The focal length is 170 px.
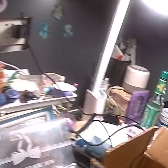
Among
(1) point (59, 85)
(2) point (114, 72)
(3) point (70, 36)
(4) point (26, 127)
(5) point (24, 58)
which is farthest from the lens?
(2) point (114, 72)

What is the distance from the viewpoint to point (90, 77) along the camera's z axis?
2.164 ft

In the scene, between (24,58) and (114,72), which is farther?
(114,72)

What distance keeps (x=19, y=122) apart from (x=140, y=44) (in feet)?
1.78

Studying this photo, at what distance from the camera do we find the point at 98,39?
2.059 feet

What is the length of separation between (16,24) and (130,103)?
45.9cm

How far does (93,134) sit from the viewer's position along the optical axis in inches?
16.40

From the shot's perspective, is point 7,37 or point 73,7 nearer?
point 7,37

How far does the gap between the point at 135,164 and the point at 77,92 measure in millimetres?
382

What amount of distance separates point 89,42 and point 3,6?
324mm

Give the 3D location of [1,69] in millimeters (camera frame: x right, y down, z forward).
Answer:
(-194, -43, 369)

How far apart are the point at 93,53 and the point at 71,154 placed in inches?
15.24

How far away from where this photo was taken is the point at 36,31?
49.4 cm

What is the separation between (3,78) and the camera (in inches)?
14.74

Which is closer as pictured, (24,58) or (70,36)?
(24,58)

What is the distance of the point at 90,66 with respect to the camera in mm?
649

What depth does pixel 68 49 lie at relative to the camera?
57.5 centimetres

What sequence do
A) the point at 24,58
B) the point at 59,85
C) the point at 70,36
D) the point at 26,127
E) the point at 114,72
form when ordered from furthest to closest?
the point at 114,72 > the point at 70,36 > the point at 24,58 > the point at 59,85 > the point at 26,127

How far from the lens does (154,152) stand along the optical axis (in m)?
0.30

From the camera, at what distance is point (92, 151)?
1.283 ft

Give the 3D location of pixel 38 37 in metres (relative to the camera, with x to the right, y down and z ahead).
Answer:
(-0.141, -0.150, 0.505)

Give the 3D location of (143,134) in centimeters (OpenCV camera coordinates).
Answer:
(10.1, 8.4, 26.6)

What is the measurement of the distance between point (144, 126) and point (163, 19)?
411 mm
